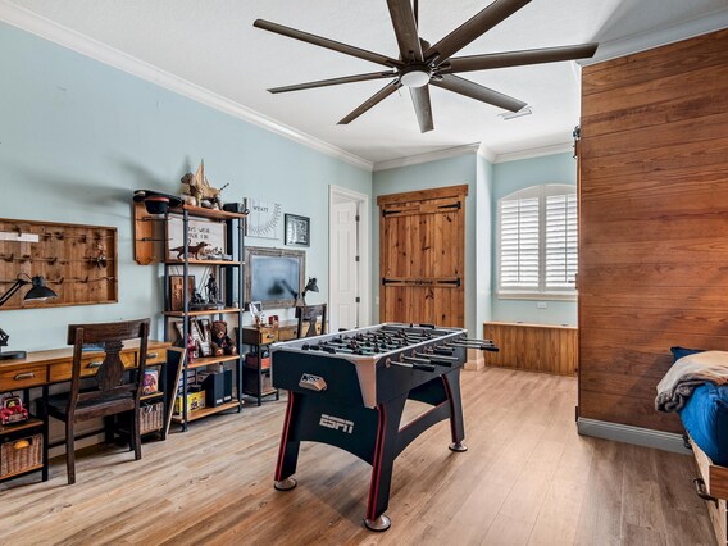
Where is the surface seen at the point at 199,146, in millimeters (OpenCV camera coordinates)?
(-1583, -1212, 3892)

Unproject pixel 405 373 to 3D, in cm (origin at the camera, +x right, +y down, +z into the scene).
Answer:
(23, 56, 226)

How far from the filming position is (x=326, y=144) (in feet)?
17.8

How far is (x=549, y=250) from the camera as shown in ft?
18.5

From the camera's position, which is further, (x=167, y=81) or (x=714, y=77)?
(x=167, y=81)

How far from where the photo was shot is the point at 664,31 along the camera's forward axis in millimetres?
2914

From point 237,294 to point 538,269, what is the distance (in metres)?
4.05

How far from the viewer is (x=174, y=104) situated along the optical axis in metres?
3.69

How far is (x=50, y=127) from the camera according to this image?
9.51 ft

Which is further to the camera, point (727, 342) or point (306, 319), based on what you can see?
point (306, 319)

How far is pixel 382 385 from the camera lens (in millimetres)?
2066

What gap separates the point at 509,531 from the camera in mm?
2035

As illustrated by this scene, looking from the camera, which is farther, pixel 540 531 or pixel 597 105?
pixel 597 105

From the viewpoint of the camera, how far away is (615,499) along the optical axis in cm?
232

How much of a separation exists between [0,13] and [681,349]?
16.7ft

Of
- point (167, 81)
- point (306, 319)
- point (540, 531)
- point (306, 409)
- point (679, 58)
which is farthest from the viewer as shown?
point (306, 319)

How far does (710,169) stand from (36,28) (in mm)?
4752

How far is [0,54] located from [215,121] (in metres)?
1.67

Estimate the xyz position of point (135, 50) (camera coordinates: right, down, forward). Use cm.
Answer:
(-181, -176, 320)

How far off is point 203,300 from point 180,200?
930 millimetres

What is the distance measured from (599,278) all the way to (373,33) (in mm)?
2537

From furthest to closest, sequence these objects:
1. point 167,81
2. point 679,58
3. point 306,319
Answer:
point 306,319
point 167,81
point 679,58

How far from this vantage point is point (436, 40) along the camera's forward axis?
3.10 m
